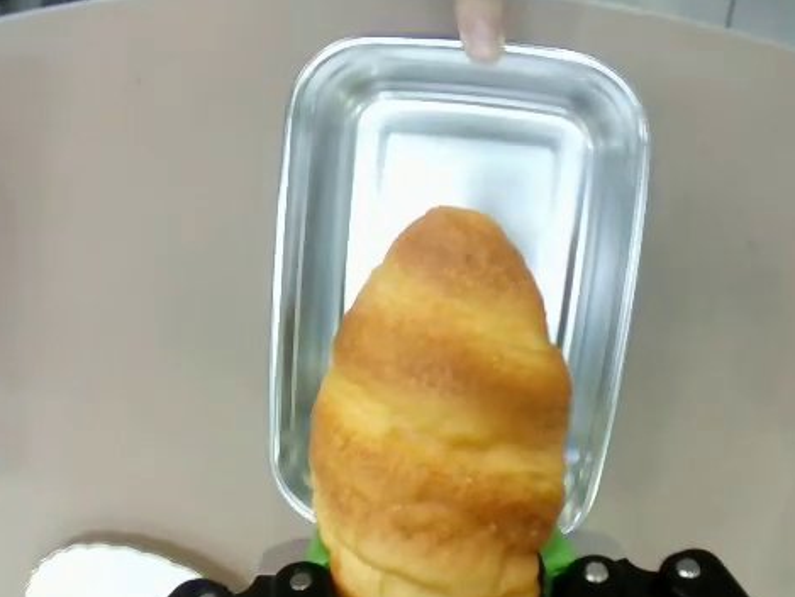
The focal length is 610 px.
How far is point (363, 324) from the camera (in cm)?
11.3
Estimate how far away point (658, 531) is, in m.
0.281
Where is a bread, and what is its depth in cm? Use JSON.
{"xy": [444, 394], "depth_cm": 10.4}
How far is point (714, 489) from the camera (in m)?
0.273
